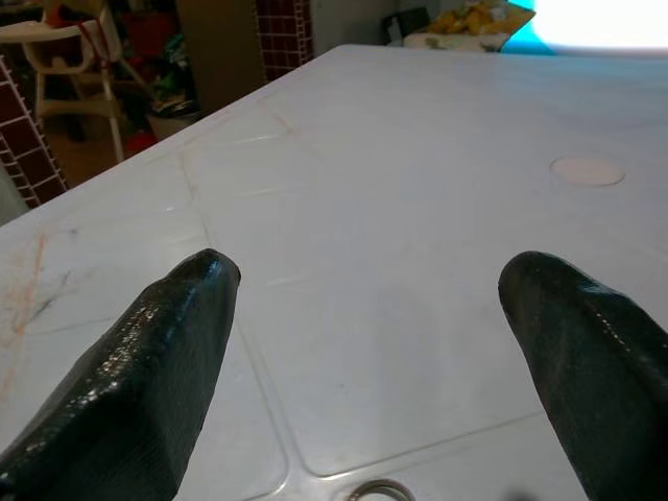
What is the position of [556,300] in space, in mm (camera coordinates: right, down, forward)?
(42, 10, 80)

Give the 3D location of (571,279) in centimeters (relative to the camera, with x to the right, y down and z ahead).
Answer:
(4.5, 0.6, 8.0)

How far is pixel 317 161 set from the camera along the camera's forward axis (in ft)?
1.24

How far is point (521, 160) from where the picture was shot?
1.155 feet

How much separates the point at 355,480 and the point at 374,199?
0.20 meters

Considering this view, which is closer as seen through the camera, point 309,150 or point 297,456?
point 297,456

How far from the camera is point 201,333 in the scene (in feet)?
0.26

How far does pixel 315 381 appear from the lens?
0.628 ft

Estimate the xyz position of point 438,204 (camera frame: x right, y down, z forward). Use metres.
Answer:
(0.076, -0.030, 0.305)

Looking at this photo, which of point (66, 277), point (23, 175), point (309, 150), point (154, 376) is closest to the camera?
point (154, 376)

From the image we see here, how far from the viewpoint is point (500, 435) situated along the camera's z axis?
16.4cm

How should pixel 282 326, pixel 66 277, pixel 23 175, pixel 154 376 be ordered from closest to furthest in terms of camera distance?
pixel 154 376, pixel 282 326, pixel 66 277, pixel 23 175

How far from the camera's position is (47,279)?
0.27 m

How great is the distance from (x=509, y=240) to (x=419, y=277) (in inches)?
2.71

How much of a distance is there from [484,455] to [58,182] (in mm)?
790

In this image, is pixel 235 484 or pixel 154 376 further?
pixel 235 484

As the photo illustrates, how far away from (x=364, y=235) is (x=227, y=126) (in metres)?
0.26

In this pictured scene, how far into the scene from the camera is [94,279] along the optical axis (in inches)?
10.38

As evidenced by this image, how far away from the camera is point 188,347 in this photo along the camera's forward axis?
0.234 feet

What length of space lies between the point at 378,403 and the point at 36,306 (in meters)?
0.21

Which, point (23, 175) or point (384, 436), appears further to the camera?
point (23, 175)

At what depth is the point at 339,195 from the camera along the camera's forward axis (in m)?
0.33

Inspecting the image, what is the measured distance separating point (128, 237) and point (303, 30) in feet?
3.75
